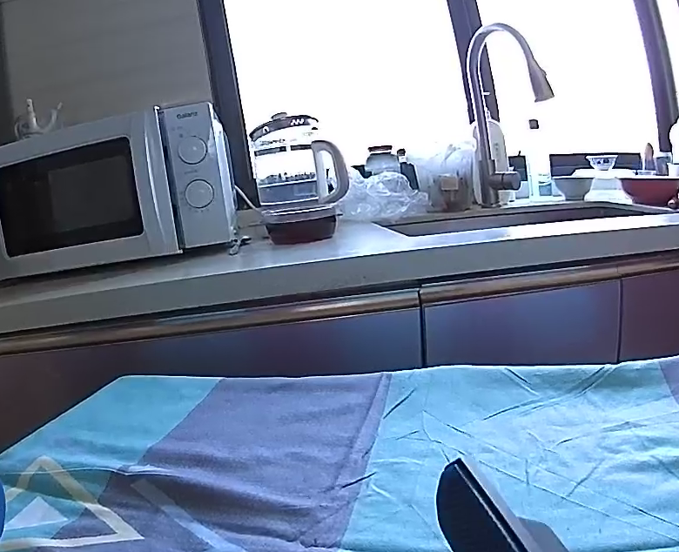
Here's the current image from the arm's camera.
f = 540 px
The camera is separated from the surface at column 255, row 134 by 1083mm.
As far as I can tell, the surface at column 320, row 160 is 1087mm from the camera.
Comparing the surface at column 360, row 499 and the surface at column 583, row 28, the smaller distance from the camera belongs to the surface at column 360, row 499.
Looking at the surface at column 168, row 279 and the surface at column 463, row 151, the camera sits closer to the surface at column 168, row 279.
The surface at column 651, row 185 is at a depth of 1084mm.
